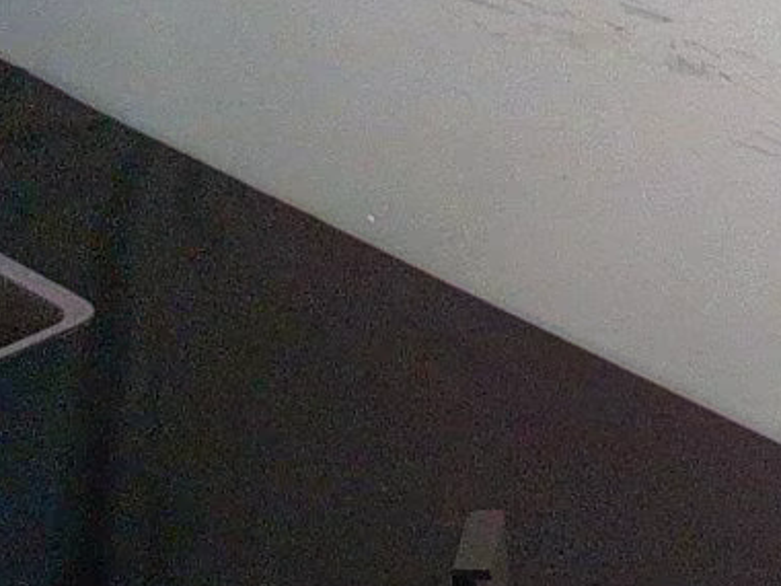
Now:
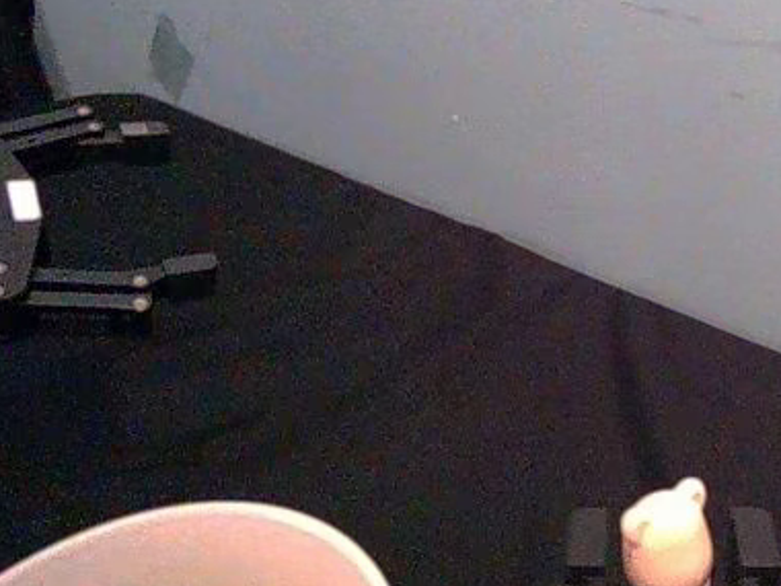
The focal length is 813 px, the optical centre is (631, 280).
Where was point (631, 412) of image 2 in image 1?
[114, 236]
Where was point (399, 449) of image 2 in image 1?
out of view
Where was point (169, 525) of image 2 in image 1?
out of view
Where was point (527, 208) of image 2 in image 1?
[59, 41]
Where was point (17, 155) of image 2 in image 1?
out of view
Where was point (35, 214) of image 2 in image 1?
out of view
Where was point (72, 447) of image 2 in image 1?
out of view
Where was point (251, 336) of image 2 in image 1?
out of view
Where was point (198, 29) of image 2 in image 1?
out of view
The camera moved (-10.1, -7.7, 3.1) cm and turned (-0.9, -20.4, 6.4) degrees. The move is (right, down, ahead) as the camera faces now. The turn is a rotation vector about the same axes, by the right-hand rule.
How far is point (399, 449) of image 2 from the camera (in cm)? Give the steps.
Match in image 1: out of view, so can't triangulate
Estimated depth ≈ 39.4 cm
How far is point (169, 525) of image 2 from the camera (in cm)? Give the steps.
Match in image 1: out of view, so can't triangulate
Estimated depth ≈ 25.5 cm
